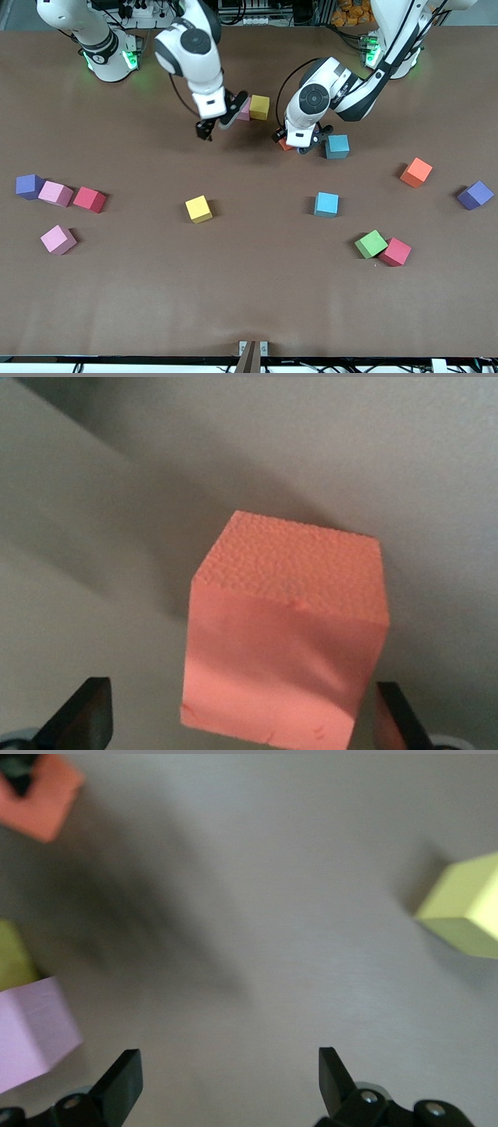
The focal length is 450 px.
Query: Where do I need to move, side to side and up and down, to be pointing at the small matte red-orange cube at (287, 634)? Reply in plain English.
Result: It needs 15 mm to the right and 35 mm up.
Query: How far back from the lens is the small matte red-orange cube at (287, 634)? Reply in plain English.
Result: It's 135 mm away.
